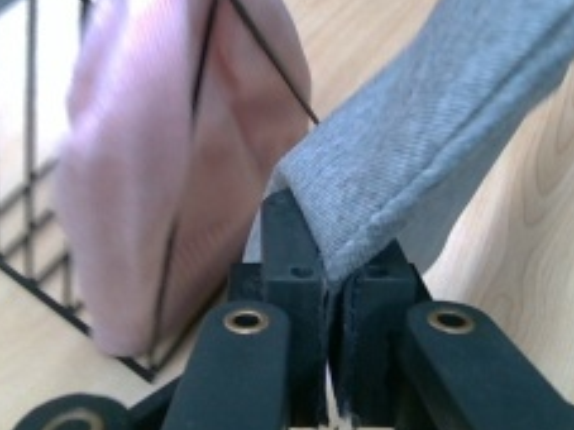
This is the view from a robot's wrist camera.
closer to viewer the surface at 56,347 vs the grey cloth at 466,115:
The grey cloth at 466,115.
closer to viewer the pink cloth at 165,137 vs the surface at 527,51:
The surface at 527,51.
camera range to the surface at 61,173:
19.2 centimeters.
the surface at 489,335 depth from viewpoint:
7.1 centimeters.
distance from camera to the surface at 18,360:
29.3 centimeters.
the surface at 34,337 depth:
30.0 centimeters.
